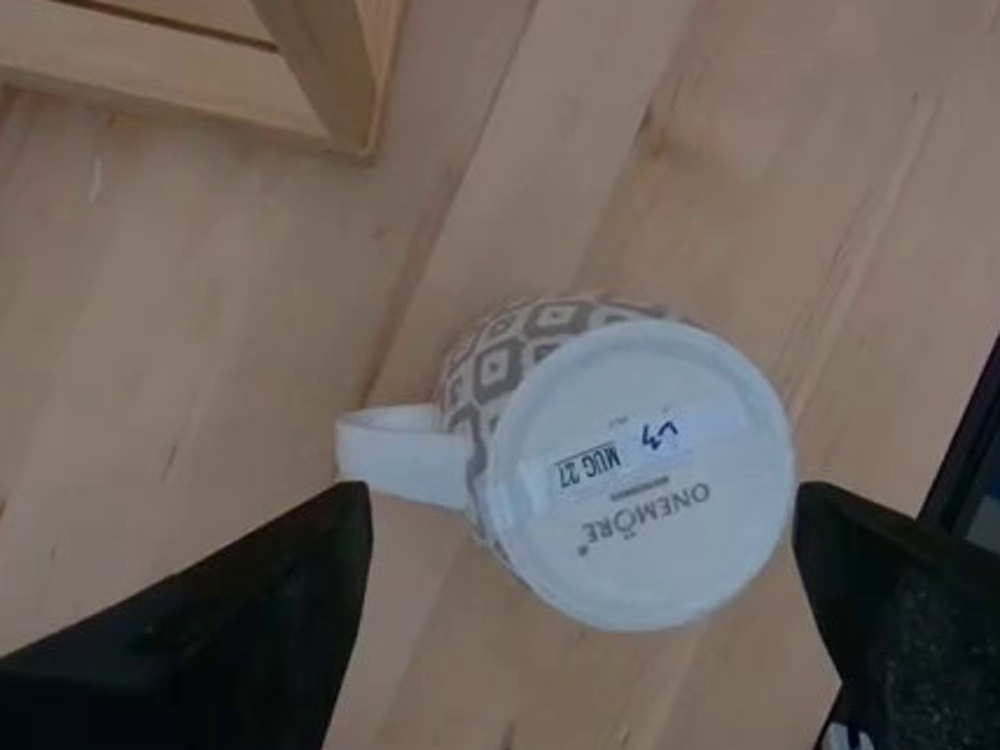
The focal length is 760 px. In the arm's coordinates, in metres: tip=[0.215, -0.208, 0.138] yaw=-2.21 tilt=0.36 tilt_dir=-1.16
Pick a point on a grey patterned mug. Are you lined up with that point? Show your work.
Grey patterned mug: pixel (625, 466)
Where the gripper would land: (539, 477)
Error right in the image ≈ 0.018 m
Error up in the image ≈ 0.001 m
Image right, in the arm's axes = (cos(yaw), sin(yaw)) = (cos(-2.21), sin(-2.21)) = (-0.597, -0.803)
Image up, in the arm's axes = (-sin(yaw), cos(yaw)) = (0.803, -0.597)
Move = error right · image right + error up · image up = 0.018 · (-0.597, -0.803) + 0.001 · (0.803, -0.597) = (-0.010, -0.015) m
Target = tip + move = (0.215, -0.208) + (-0.010, -0.015) = (0.205, -0.223) m
Distance to move = √((-0.010)² + (-0.015)²) = 0.018 m
Lined up (within 0.02 m)? 0.018 < 0.02, so yes
